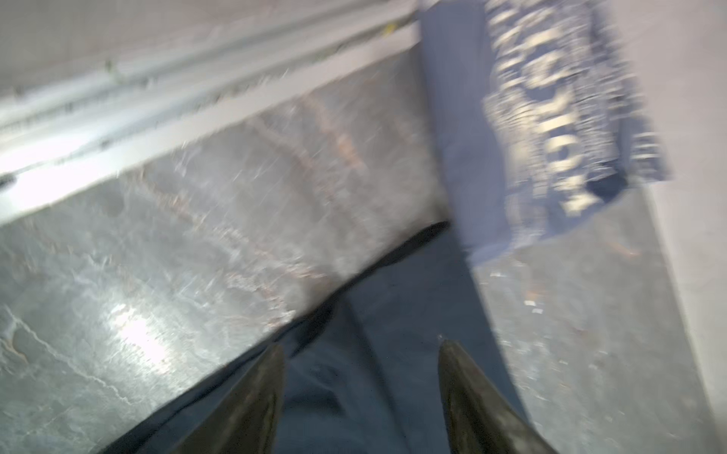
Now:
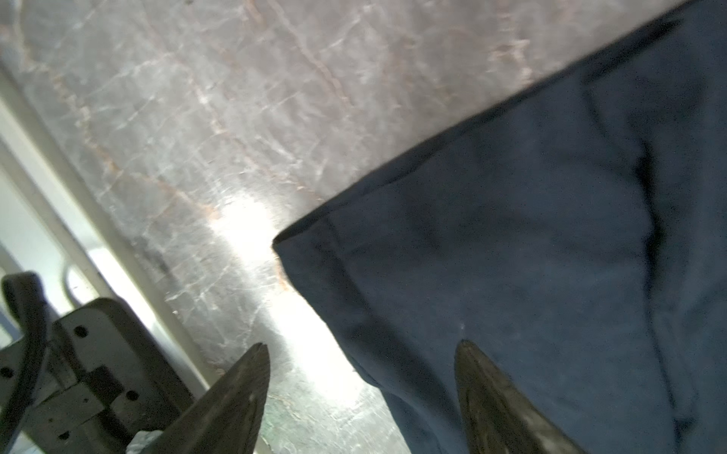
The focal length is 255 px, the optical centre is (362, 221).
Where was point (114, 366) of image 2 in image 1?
moved
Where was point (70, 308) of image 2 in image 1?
out of view
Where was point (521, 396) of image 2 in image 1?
on the gripper
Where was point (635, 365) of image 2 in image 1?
out of view
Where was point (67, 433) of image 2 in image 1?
moved
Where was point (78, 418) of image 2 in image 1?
moved
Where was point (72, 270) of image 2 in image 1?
out of view
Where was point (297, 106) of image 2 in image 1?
[70, 420]
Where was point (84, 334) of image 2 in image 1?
moved
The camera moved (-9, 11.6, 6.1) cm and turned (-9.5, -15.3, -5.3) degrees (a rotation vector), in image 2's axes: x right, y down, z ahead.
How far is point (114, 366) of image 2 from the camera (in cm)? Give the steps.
Same point in image 1: it moved, so can't triangulate
Depth by eye ≈ 13.2 cm
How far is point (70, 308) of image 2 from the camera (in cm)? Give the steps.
Same point in image 1: out of view, so can't triangulate
Depth by eye ≈ 13.2 cm
